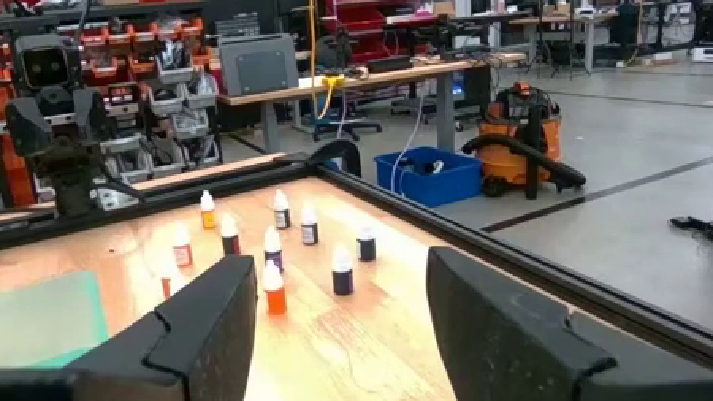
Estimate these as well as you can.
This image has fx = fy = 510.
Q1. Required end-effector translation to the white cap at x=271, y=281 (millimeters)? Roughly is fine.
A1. 31 left, 187 down and 294 forward

